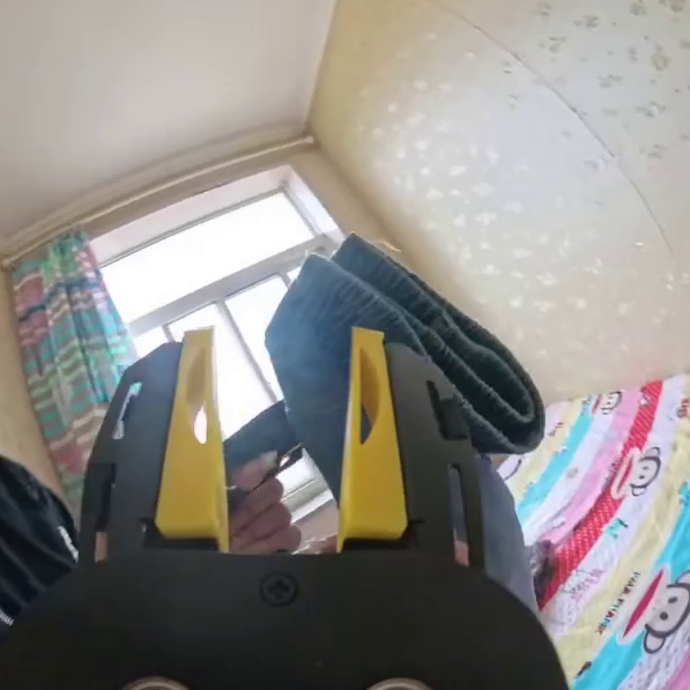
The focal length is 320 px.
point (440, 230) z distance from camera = 187 cm
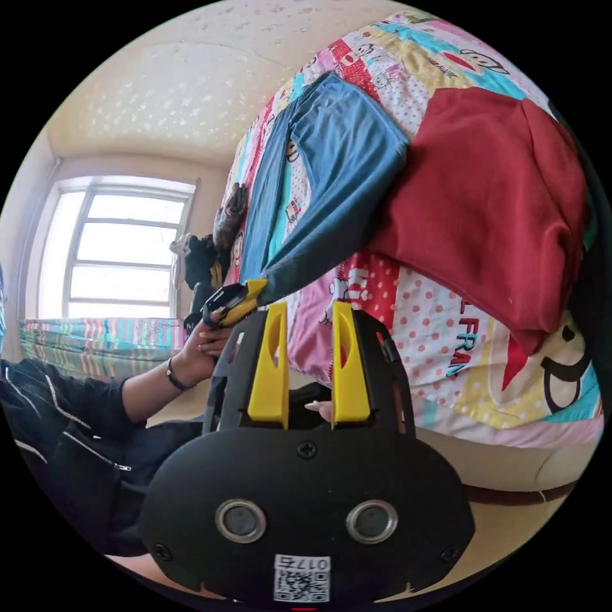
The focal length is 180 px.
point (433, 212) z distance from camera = 12 cm
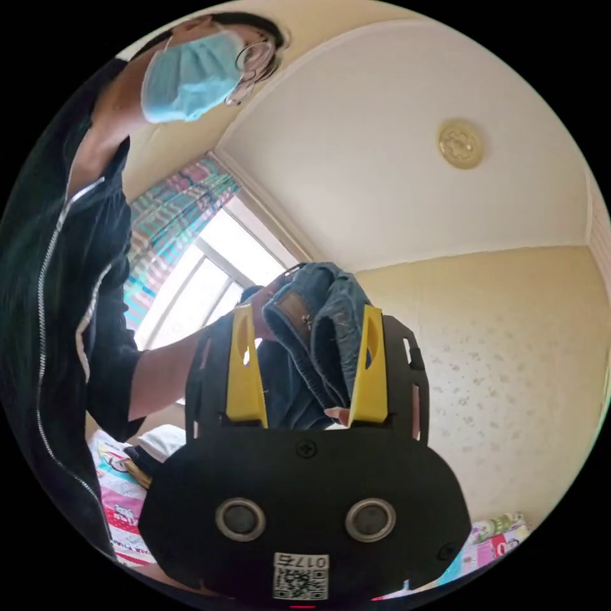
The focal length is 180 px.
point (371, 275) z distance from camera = 241 cm
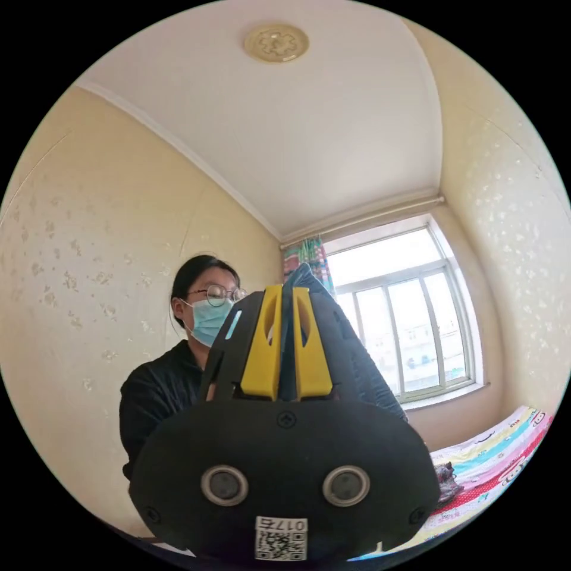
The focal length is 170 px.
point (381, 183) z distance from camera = 160 cm
